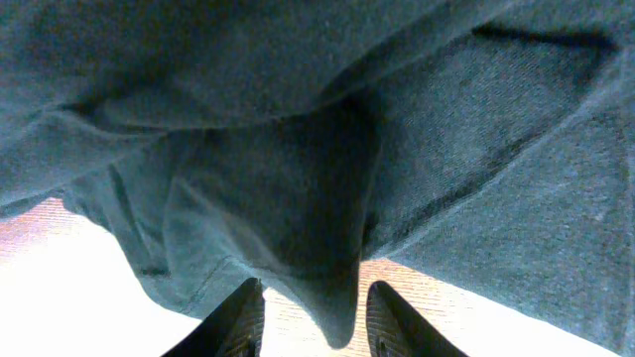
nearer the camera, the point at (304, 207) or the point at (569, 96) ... point at (569, 96)
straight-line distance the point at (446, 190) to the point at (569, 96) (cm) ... 3
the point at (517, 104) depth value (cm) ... 8
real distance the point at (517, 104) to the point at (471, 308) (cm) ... 8
